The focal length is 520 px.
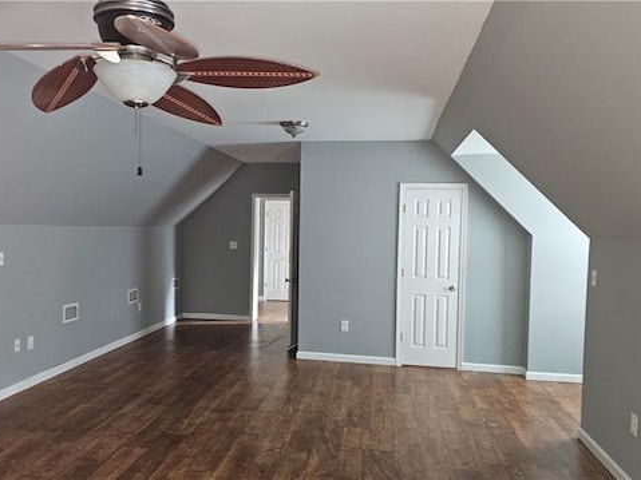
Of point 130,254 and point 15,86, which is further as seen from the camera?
point 130,254

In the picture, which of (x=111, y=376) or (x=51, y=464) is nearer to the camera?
(x=51, y=464)

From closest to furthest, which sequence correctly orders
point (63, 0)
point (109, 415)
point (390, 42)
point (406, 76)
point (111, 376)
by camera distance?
point (63, 0) < point (390, 42) < point (406, 76) < point (109, 415) < point (111, 376)

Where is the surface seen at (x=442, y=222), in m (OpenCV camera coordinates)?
(1.32, -0.19, 5.83)

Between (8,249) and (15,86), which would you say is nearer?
(15,86)

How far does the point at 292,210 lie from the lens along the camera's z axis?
659 cm

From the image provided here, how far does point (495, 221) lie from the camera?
575 centimetres

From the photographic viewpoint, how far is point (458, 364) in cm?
583

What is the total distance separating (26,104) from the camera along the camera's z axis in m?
3.20

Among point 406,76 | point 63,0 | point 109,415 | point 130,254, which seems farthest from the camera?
point 130,254

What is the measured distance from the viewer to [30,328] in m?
4.65

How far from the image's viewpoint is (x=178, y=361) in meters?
5.70

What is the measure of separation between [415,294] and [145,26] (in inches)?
191

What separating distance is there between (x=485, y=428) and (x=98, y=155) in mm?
3904

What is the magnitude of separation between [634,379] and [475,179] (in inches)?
108

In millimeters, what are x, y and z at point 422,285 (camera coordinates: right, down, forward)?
(1116, 504, 5872)

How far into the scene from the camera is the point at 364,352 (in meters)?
5.95

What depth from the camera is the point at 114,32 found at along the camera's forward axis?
5.37 ft

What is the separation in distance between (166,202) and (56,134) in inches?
119

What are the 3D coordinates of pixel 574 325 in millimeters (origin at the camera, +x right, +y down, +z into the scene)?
(2530, 857, 5428)

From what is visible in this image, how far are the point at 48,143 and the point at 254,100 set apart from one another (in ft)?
5.19

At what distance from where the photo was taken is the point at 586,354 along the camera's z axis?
391cm

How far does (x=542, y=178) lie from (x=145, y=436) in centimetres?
323
